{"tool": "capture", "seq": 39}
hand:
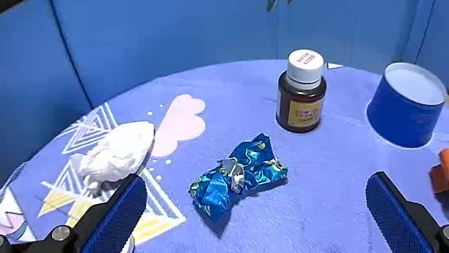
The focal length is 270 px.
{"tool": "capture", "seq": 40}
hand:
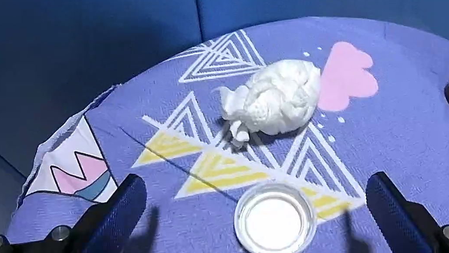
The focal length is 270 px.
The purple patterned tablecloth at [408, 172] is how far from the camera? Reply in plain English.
From the viewpoint of this photo, the purple patterned tablecloth at [408, 172] is 149 millimeters away.
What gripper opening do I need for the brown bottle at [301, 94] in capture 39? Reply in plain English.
The physical width of the brown bottle at [301, 94] in capture 39 comes out to 42 millimeters.
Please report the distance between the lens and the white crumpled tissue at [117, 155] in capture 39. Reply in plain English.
The estimated depth of the white crumpled tissue at [117, 155] in capture 39 from the camera is 195 millimeters.
